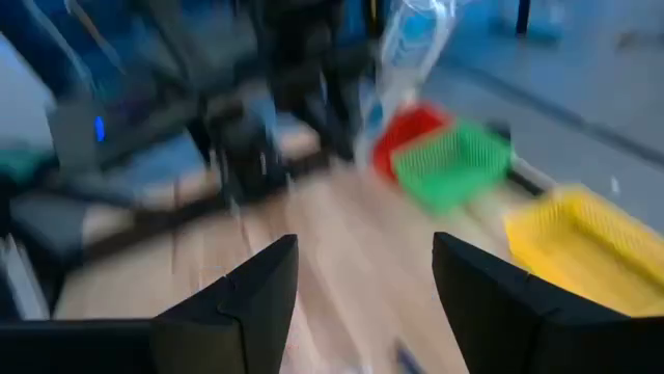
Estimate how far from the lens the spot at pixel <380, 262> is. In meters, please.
About 0.462 m

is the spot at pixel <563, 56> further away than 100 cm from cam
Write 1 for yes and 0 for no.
1

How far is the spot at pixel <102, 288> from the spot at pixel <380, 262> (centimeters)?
About 44.5 cm

